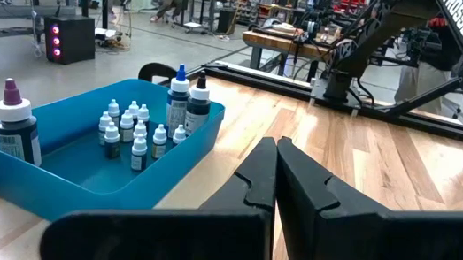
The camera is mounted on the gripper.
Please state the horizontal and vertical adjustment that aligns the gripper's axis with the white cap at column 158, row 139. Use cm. Go 14 centimetres to the left and 13 centimetres down.
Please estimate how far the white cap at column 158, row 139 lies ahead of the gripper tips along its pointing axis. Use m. Close to 0.27 metres.
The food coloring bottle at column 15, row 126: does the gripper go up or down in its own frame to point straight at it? The gripper should go down.
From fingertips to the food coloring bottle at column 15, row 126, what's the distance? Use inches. 12 inches, roughly.
